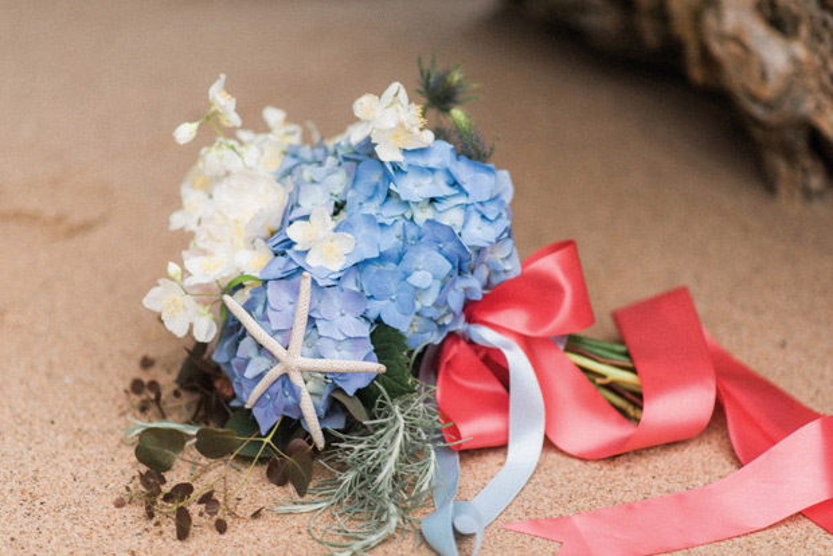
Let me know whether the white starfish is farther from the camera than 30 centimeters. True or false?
true

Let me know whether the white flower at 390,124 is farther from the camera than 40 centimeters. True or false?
true

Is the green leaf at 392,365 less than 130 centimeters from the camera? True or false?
true

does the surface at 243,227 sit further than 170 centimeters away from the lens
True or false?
false

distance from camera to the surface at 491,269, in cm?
71.5

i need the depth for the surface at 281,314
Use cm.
66.3

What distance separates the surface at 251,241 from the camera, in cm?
69.2

